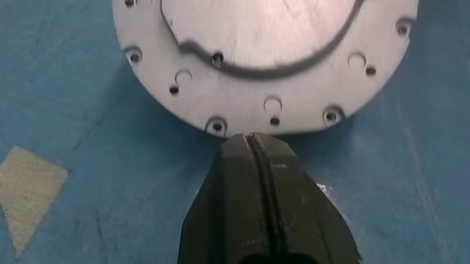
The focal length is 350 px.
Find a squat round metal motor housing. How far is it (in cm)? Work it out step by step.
Pixel: (265, 11)
Edges: (114, 16), (415, 16)
Apparent size = 415 − 114 = 301 px
Actual size ≈ 9.4 cm
Distance from the camera = focal length × actual size / apparent size = 350 × 9.4 / 301 = 10.9 cm
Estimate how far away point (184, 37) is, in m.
0.11
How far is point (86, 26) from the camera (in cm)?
15.7
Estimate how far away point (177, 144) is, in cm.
12.5
